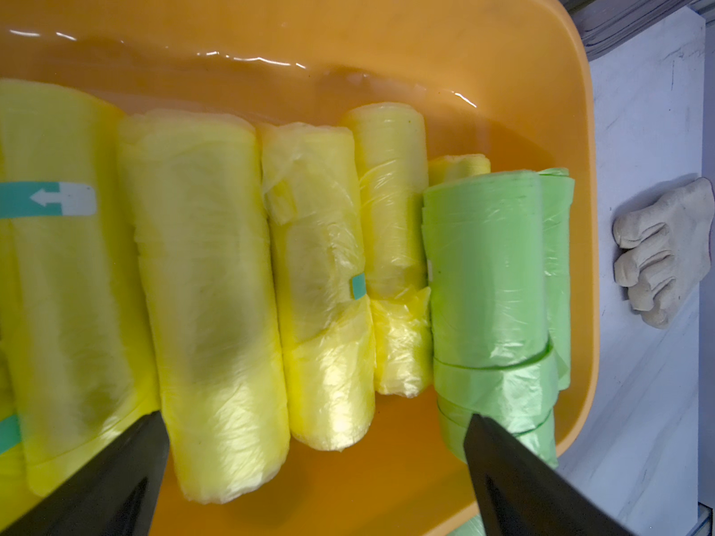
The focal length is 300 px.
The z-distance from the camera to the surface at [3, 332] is 0.086 meters.
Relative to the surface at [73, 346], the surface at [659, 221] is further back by 0.288 meters.
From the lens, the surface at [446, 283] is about 0.133 meters away.
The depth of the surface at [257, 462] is 0.115 meters.
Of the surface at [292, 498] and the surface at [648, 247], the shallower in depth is the surface at [292, 498].
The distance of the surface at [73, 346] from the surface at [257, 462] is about 0.076 meters.
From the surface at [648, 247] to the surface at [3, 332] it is 0.524 meters.
